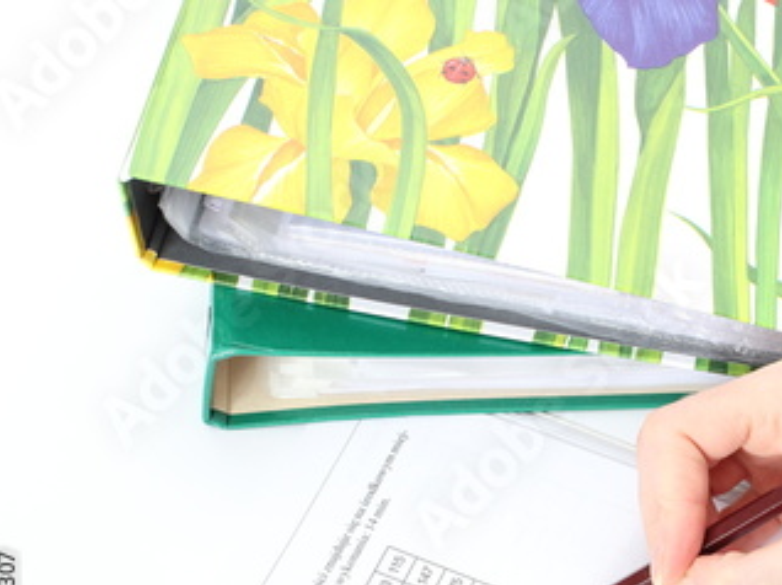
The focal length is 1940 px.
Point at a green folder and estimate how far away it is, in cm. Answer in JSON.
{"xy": [402, 369], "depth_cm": 66.7}
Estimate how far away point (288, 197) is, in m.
0.597
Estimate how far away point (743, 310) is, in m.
0.630
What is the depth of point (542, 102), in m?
0.646
